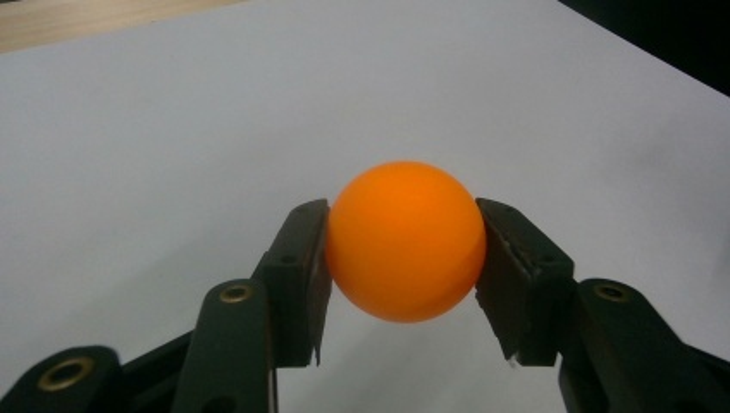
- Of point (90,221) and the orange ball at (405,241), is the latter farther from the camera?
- No
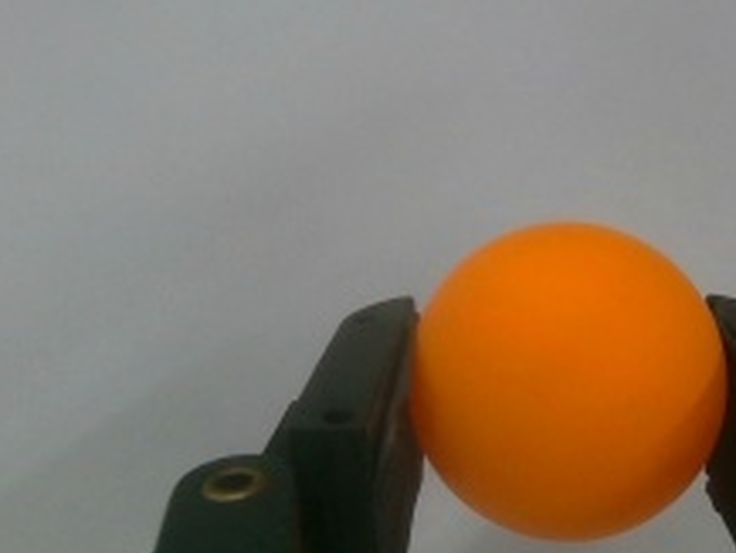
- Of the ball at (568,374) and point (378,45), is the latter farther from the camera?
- Yes
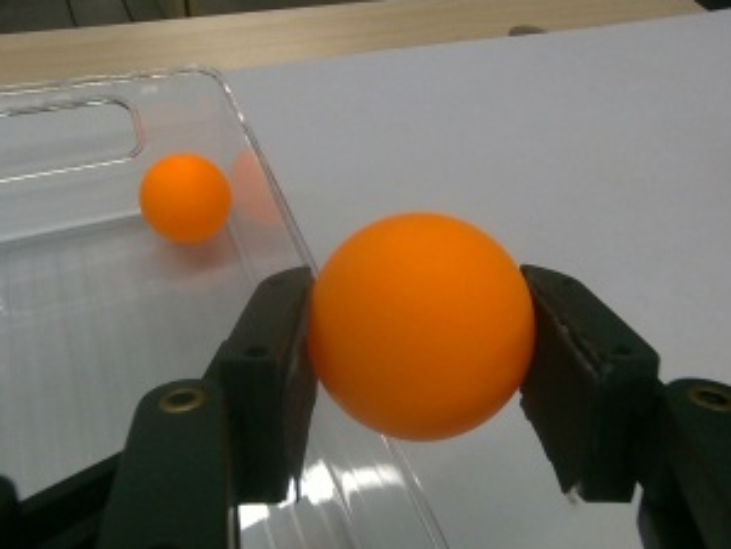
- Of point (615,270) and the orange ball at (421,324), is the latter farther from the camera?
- No
